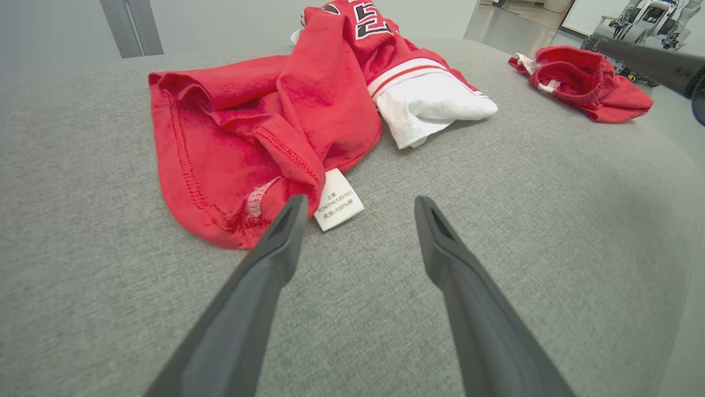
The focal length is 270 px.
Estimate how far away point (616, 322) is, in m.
0.147
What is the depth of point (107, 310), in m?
0.100
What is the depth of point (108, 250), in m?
0.115
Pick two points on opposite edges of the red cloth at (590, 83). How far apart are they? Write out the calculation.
True size ≈ 17.3 cm
Edges: (536, 53), (644, 113)
Apparent size = √((644 − 536)² + (113 − 53)²) = 124 px
